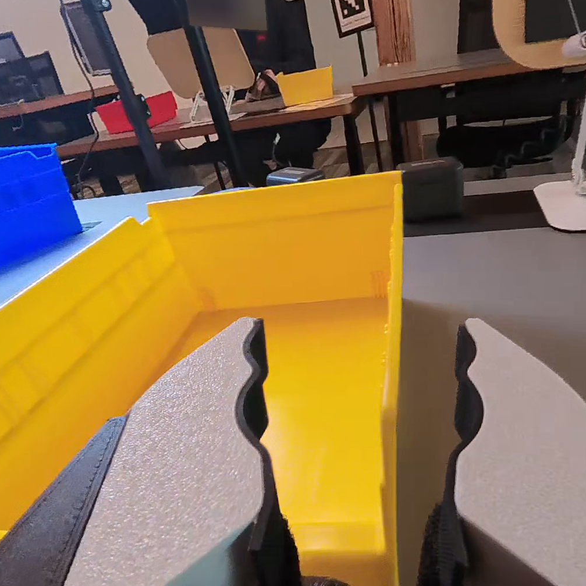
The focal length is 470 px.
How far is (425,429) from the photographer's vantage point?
0.26m

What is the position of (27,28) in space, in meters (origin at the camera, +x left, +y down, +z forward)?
(2.329, -2.315, 5.128)

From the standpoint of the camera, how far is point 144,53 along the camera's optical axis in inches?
179.61

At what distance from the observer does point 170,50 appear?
1893 millimetres

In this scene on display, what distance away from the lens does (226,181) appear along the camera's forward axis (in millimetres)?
3557

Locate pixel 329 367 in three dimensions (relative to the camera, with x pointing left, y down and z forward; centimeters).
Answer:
(-2.8, 5.6, 32.7)

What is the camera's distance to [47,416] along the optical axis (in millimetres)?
275

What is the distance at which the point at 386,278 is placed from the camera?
1.305 ft

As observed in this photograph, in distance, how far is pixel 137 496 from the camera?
76mm

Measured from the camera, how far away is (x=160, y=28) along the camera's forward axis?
72.92 inches

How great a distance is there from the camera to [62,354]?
29.8cm

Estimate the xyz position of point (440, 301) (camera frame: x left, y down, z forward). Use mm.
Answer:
(-127, 11, 383)

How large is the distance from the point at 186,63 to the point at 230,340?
2001 mm

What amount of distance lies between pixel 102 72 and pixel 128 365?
117.43 inches
